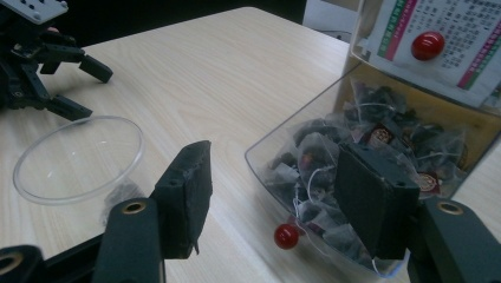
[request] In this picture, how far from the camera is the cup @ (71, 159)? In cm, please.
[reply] 17.8 centimetres
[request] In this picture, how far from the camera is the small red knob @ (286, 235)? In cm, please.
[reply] 17.5 centimetres
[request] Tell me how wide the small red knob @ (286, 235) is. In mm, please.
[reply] 17 millimetres
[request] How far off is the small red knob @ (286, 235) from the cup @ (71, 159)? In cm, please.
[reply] 15.8 centimetres
